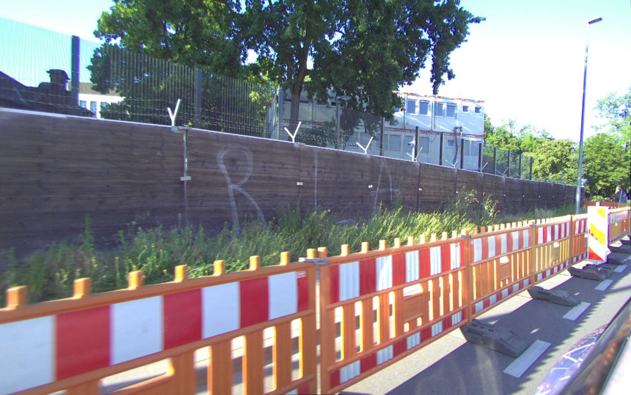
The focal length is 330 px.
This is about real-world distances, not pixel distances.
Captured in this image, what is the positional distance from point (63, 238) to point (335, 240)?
4.35 meters

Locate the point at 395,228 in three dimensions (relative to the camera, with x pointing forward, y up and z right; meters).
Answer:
(7.76, -0.81, 2.01)

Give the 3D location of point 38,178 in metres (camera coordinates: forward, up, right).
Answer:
(4.43, 0.19, -3.70)

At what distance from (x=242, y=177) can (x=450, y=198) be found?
24.2 feet

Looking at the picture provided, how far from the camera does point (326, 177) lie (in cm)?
786

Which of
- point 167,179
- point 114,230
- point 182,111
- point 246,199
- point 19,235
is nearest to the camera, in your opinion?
point 19,235

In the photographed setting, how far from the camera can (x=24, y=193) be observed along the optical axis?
14.2ft

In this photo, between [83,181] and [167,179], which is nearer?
[83,181]

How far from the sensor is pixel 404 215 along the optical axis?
857 cm

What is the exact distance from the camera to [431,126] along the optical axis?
1016 inches

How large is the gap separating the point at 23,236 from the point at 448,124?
1066 inches

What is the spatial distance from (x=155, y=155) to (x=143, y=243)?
4.95ft

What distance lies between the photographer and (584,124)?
55.6 ft

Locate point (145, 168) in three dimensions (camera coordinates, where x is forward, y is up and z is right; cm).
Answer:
(528, 40, -268)

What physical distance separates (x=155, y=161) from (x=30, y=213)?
5.69 ft

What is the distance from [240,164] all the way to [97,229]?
255 centimetres

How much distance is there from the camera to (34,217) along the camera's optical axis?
4394 mm

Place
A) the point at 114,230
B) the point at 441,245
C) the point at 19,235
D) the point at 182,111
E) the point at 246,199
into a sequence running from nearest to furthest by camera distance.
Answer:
the point at 19,235
the point at 114,230
the point at 182,111
the point at 246,199
the point at 441,245

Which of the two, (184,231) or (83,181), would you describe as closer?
(83,181)

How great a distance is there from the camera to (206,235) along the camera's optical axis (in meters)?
5.74

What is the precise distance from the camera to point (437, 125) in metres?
26.0

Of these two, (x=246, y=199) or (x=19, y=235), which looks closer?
(x=19, y=235)

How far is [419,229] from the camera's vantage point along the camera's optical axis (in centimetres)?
816
